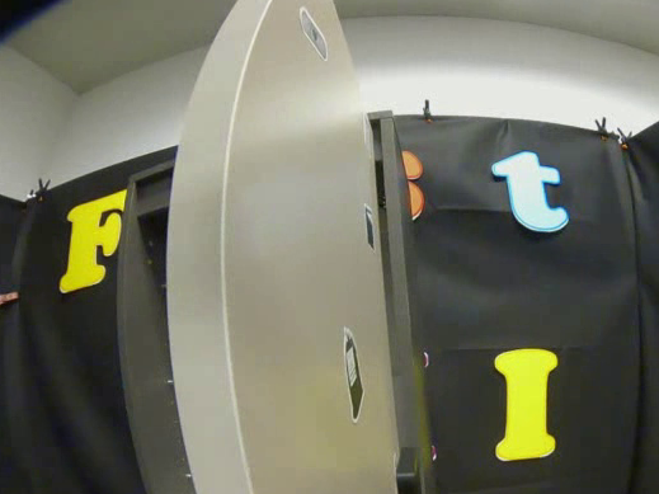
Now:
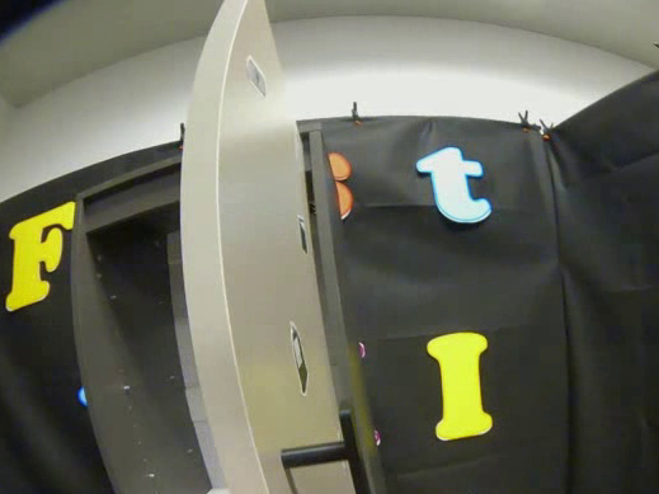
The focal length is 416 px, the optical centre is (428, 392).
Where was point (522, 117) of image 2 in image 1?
[600, 124]
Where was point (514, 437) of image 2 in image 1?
[576, 462]
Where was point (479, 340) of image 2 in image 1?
[549, 358]
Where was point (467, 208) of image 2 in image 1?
[544, 217]
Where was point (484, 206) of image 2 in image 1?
[561, 215]
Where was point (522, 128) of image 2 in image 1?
[600, 136]
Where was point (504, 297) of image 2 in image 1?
[578, 314]
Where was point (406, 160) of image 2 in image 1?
[481, 163]
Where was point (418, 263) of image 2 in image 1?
[491, 272]
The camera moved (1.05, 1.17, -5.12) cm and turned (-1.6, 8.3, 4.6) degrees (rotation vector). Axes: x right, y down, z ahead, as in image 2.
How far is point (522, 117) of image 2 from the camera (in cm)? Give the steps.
Same point in image 1: (600, 124)
Lens distortion: too large to triangulate
Depth by eye ≈ 99.2 cm
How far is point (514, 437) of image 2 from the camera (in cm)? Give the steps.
Same point in image 1: (576, 462)
Lens distortion: too large to triangulate
Depth by eye ≈ 111.4 cm
